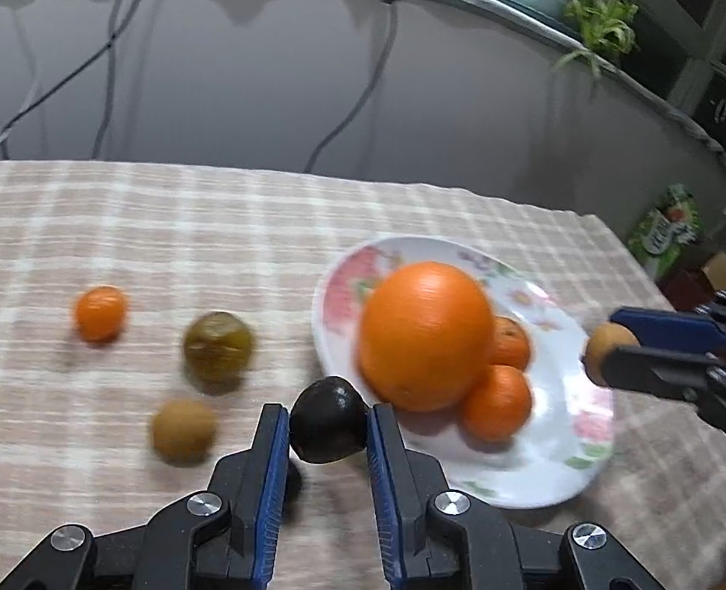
estimated 3D distance, the spot at pixel [277, 355] to the spot at pixel [48, 496] (centimeters) = 13.0
the spot at pixel [72, 113] depth from viewpoint (centimeters) = 38.5
the spot at pixel [307, 216] compared to the spot at pixel [207, 124], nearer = spot at pixel [307, 216]
3D dist the spot at pixel [307, 216] to the spot at pixel [72, 113] (centimeters) = 30.9
the spot at pixel [277, 355] depth (centimeters) = 22.4
the spot at pixel [382, 453]/the spot at pixel [365, 495] farther from lens = spot at pixel [365, 495]
the spot at pixel [48, 496] depth (from camera) (centimeters) = 13.0
